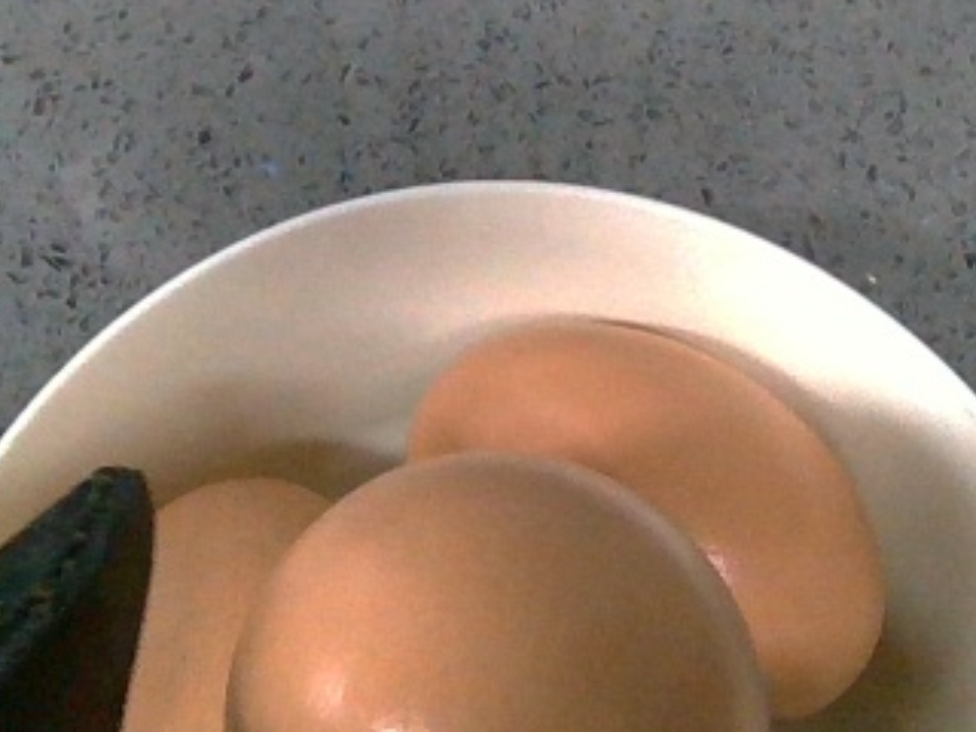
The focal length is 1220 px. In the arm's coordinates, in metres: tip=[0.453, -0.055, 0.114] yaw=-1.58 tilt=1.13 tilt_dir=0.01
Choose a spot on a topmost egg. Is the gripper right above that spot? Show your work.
Topmost egg: at (501, 706)
Where the gripper would land: (588, 504)
Offset right in the picture ≈ -0.007 m
Offset up in the picture ≈ -0.019 m
Picture right, in the arm's axes = (cos(yaw), sin(yaw)) = (cos(-1.58), sin(-1.58)) = (-0.009, -1.000)
Picture up, in the arm's axes = (-sin(yaw), cos(yaw)) = (1.000, -0.009)
Move = offset right × picture right + offset up × picture up = -0.007 × (-0.009, -1.000) + (-0.019) × (1.000, -0.009) = (-0.019, 0.007) m
Target = tip + move = (0.453, -0.055) + (-0.019, 0.007) = (0.434, -0.048) m
Distance to move = √((-0.019)² + 0.007²) = 0.02025 m
Lined up (within 0.02 m)? 0.02025 ≥ 0.02, so no
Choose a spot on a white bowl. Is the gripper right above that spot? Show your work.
White bowl: at (950, 492)
Where the gripper would land: (588, 504)
Offset right in the picture ≈ 0.039 m
Offset up in the picture ≈ 0.011 m
Picture right, in the arm's axes = (cos(yaw), sin(yaw)) = (cos(-1.58), sin(-1.58)) = (-0.009, -1.000)
Picture up, in the arm's axes = (-sin(yaw), cos(yaw)) = (1.000, -0.009)
Move = offset right × picture right + offset up × picture up = 0.039 × (-0.009, -1.000) + 0.011 × (1.000, -0.009) = (0.011, -0.039) m
Target = tip + move = (0.453, -0.055) + (0.011, -0.039) = (0.464, -0.094) m
Distance to move = √(0.011² + (-0.039)²) = 0.041 m
Lined up (within 0.02 m)? 0.041 ≥ 0.02, so no
